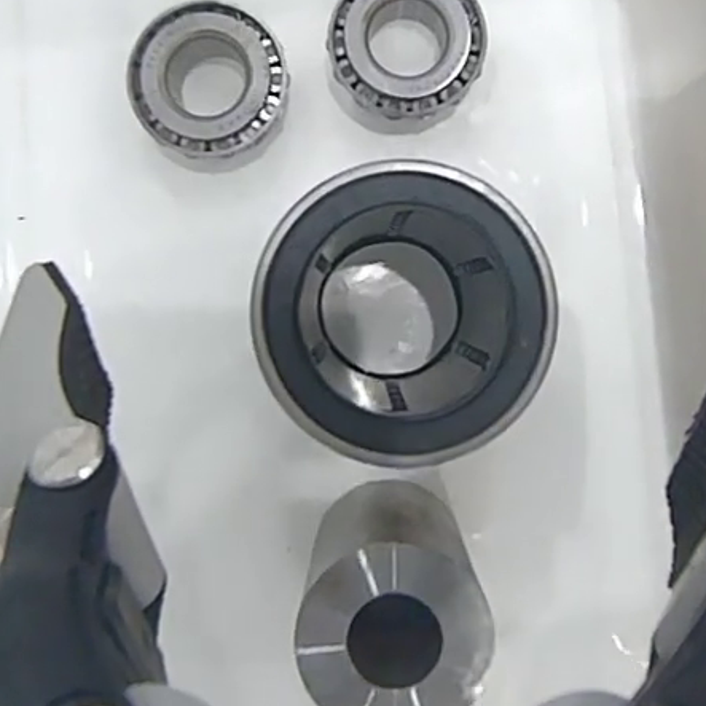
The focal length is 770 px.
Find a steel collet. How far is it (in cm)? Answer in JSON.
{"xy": [394, 628], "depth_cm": 14.1}
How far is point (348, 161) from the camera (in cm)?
19.8
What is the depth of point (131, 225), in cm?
19.5
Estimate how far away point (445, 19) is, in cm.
18.5
